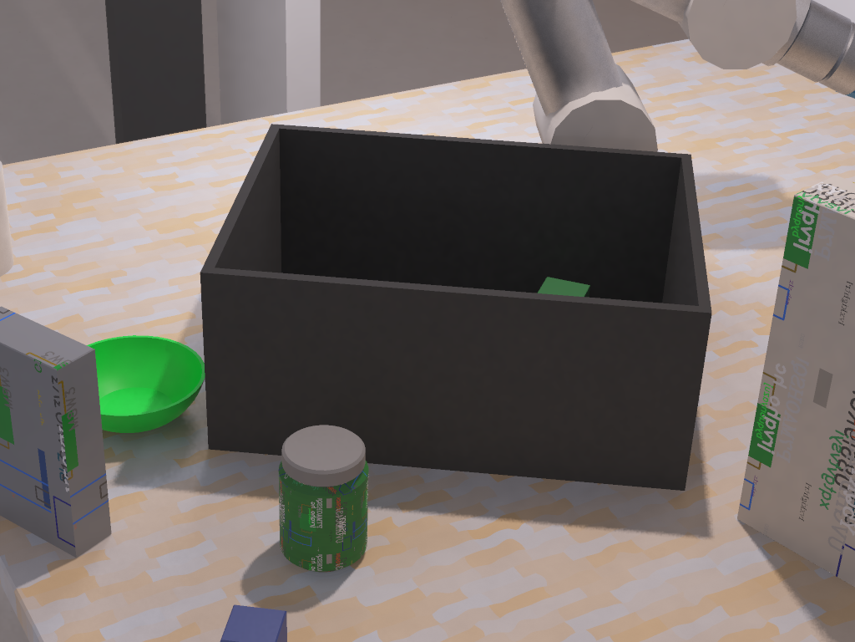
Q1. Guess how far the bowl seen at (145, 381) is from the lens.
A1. It's 1.34 meters away.

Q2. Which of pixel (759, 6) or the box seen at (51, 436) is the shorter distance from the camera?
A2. The box seen at (51, 436).

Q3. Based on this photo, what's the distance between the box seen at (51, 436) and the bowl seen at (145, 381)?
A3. Roughly 0.25 meters in a straight line.

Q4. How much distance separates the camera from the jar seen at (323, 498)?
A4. Maybe 1.09 meters.

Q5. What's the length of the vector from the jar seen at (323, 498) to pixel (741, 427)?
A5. Somewhere around 0.42 meters.

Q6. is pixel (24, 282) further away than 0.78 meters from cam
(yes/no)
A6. Yes.

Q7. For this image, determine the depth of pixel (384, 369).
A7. Approximately 1.21 meters.

